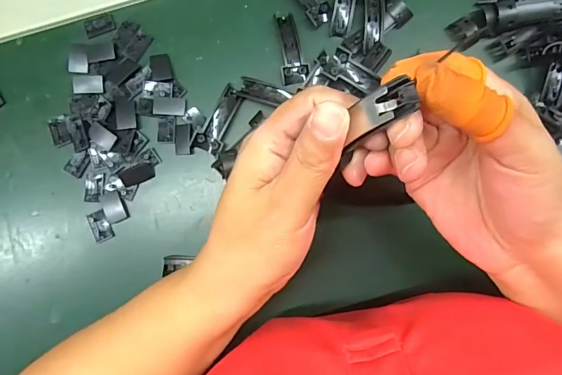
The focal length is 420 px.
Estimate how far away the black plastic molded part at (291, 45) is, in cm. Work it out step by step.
Endpoints: (288, 13), (297, 85)
Actual size ≈ 6.1 cm
Size in the image = √((297 − 288)² + (85 − 13)²) = 73 px
Depth = focal length × actual size ÷ size in the image = 420 × 6.1 ÷ 73 = 35.1 cm
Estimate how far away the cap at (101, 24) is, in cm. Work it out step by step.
Endpoints: (84, 30), (114, 20)
Actual size ≈ 2.7 cm
Size in the image = √((114 − 84)² + (30 − 20)²) = 32 px
Depth = focal length × actual size ÷ size in the image = 420 × 2.7 ÷ 32 = 35.4 cm
